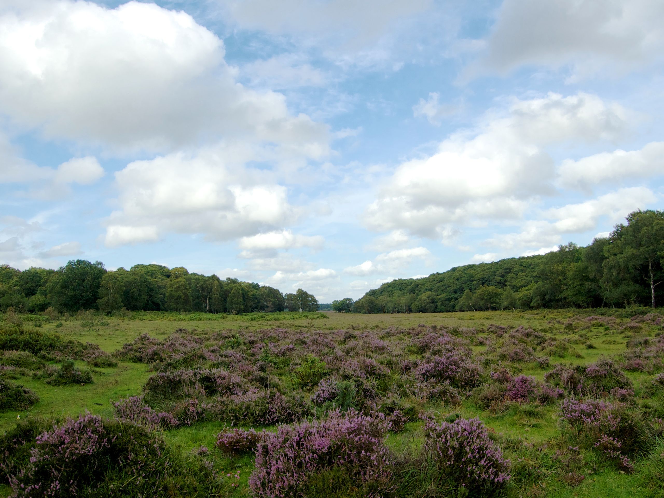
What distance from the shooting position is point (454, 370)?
10.6 m

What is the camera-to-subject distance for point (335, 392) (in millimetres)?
7793

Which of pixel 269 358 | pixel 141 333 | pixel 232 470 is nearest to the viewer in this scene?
pixel 232 470

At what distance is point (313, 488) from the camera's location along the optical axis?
371 centimetres

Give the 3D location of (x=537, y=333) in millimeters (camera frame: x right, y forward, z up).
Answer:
(13083, 20719, -5400)

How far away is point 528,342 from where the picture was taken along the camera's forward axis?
1861 centimetres

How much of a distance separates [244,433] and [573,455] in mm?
5594

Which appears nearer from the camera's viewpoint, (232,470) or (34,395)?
(232,470)

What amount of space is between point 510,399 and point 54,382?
45.0 feet

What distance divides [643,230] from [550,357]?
137ft

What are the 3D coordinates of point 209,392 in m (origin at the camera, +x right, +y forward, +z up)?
(-3.48, 9.28, -4.10)

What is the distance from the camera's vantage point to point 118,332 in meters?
27.4

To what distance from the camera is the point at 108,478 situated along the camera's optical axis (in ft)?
12.8

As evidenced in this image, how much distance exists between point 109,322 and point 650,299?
231 ft

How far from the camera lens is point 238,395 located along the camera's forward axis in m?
8.42

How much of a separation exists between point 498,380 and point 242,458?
7.77 m

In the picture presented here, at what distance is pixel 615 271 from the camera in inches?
1780

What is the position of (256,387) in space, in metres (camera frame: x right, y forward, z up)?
(-2.19, 9.44, -4.01)

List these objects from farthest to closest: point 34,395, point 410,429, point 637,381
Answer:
1. point 637,381
2. point 34,395
3. point 410,429

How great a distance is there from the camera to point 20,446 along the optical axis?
4621 millimetres

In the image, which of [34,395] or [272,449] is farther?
[34,395]

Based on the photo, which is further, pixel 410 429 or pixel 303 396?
pixel 303 396

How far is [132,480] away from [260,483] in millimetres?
1518
